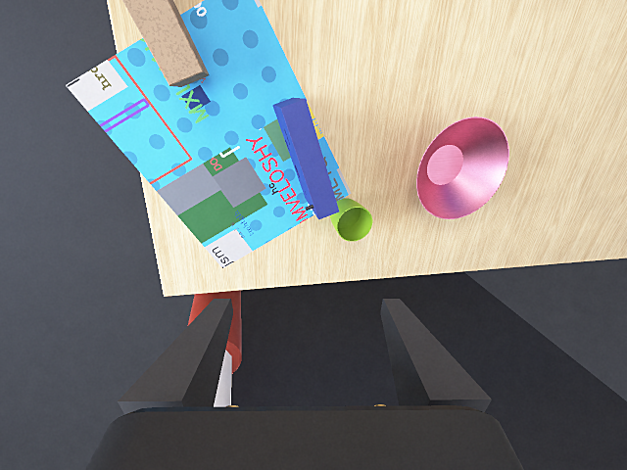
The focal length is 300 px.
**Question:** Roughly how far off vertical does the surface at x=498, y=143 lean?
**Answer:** 39°

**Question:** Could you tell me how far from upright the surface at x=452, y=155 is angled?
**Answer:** 90°

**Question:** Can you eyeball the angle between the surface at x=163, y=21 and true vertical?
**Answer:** 90°

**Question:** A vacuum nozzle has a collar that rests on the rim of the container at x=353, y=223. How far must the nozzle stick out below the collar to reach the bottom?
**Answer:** 0.036 metres

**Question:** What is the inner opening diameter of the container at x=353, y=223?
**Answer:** 0.046 metres

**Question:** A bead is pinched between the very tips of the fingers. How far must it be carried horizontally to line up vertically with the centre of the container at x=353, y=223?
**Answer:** 0.131 metres

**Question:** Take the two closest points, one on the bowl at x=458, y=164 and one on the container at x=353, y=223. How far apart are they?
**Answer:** 0.066 metres

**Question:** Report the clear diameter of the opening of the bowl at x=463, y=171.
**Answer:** 0.131 metres

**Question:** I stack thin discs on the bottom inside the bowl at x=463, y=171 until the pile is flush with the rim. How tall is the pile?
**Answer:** 0.038 metres

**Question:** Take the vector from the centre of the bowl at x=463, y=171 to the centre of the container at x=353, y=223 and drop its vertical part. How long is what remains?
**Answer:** 0.157 metres

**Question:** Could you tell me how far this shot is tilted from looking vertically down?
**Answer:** 28°

